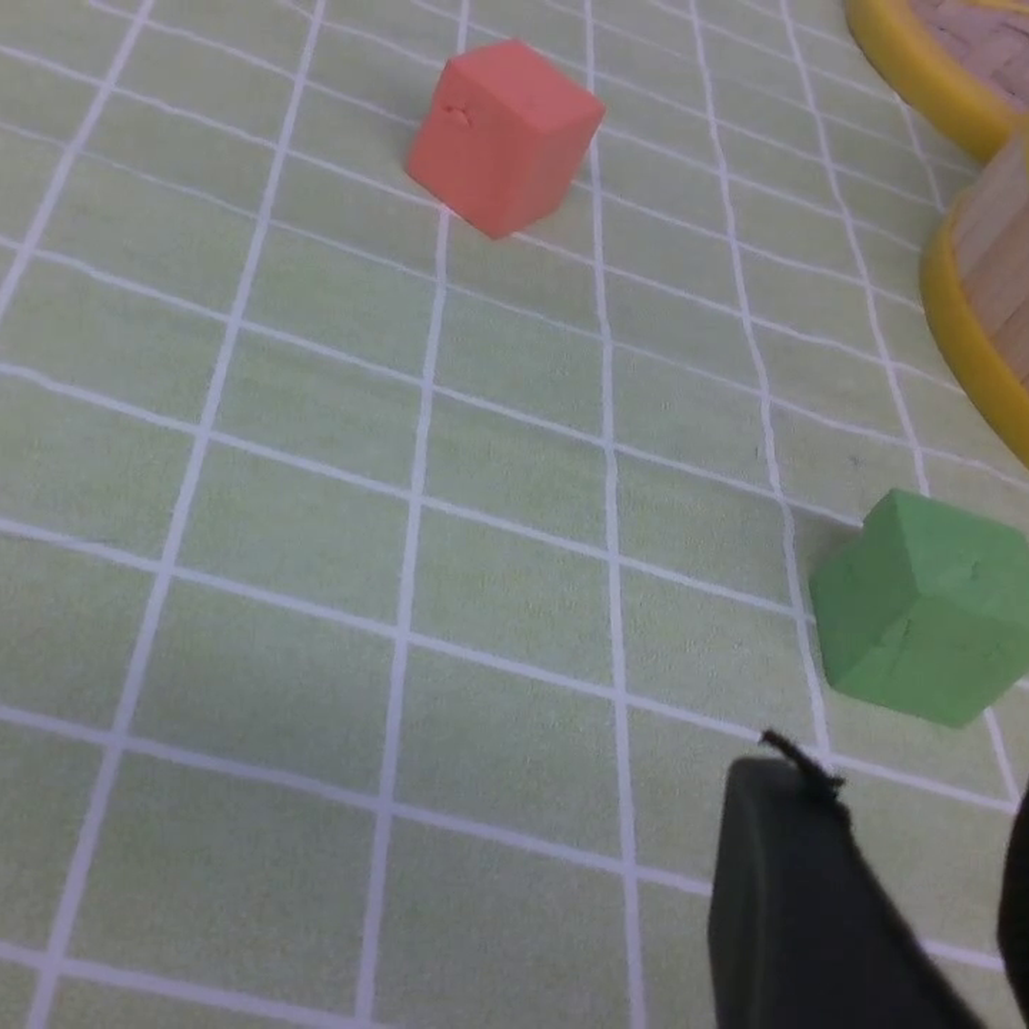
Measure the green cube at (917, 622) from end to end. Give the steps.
Physical size ≈ 5.3 cm
Edges: (847, 693), (1012, 529)
Size in pixels = √((1012 - 847)² + (693 - 529)²) = 233 px
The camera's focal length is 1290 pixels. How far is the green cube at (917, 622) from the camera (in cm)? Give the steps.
Distance from the camera = focal length · physical size / size in pixels = 1290 · 5.3 / 233 = 29.3 cm
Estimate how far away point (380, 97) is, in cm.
39.3
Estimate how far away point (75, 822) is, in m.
0.208
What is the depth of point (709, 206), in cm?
42.3
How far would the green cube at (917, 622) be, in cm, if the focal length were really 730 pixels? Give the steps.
Distance from the camera = focal length · physical size / size in pixels = 730 · 5.3 / 233 = 16.6 cm
